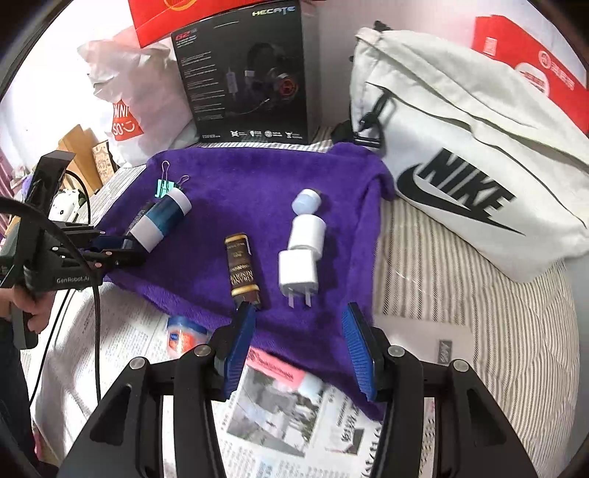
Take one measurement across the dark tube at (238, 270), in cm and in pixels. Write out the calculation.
Actual size ≈ 2.1 cm
Edges: (228, 272), (252, 269)
Size in pixels = √((252 - 228)² + (272 - 269)²) = 24 px
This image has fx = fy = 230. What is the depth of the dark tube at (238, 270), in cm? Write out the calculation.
Distance = focal length × actual size / size in pixels = 230 × 2.1 / 24 = 20.1 cm
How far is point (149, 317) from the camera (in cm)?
18.0
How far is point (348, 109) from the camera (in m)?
0.34
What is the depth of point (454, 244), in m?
0.21
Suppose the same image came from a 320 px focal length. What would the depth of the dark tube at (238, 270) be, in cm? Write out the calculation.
Distance = focal length × actual size / size in pixels = 320 × 2.1 / 24 = 28.0 cm
